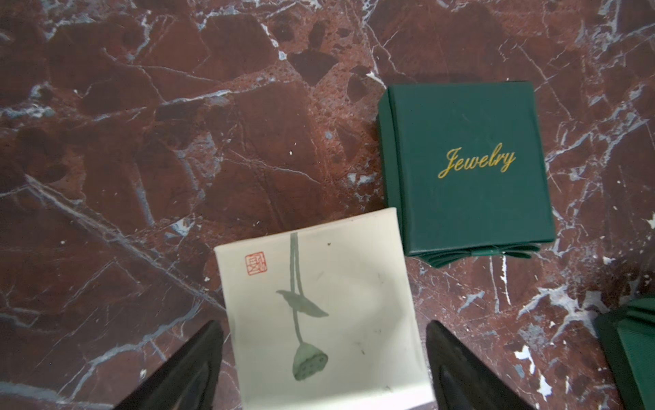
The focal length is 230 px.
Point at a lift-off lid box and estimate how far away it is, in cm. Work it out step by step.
Location: (318, 319)
Opposite edges: (232, 343), (413, 306)
Size in pixels = √((413 − 232)² + (343 − 306)²) = 185 px
Actual size ≈ 8.5 cm
Depth = focal length × actual size ÷ size in pixels = 230 × 8.5 ÷ 185 = 10.6 cm
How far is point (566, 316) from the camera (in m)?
0.156
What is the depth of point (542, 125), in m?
0.167
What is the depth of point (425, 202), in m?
0.117
